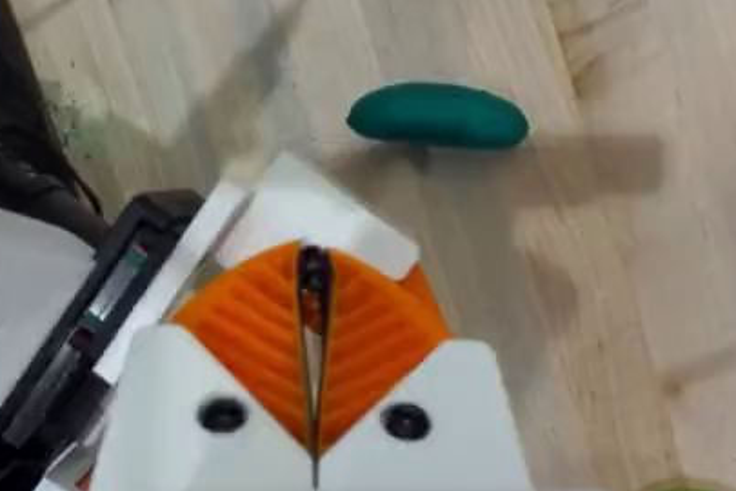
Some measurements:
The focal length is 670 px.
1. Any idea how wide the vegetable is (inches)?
about 1.3in
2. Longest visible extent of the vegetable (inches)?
about 3.5in
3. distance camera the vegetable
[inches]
about 13.2in
